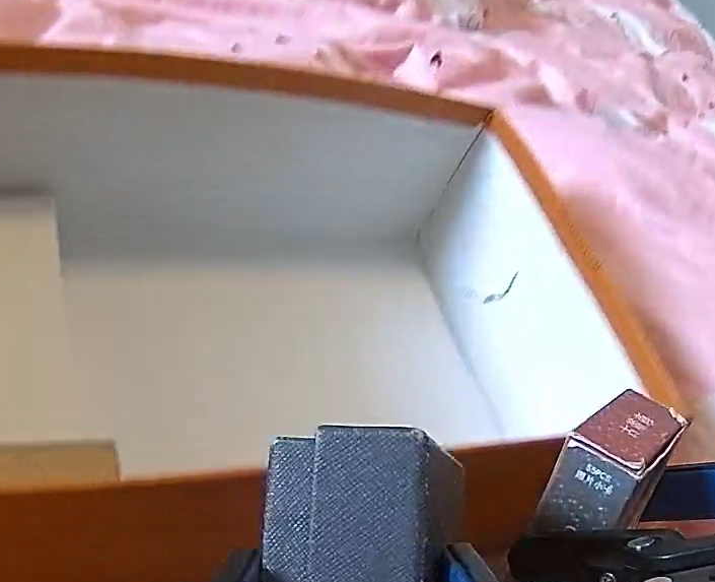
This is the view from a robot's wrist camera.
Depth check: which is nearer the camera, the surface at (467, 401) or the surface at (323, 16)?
the surface at (467, 401)
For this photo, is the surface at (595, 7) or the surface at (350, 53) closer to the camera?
the surface at (350, 53)
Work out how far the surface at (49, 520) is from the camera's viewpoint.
185 millimeters
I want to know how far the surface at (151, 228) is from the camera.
412 millimeters
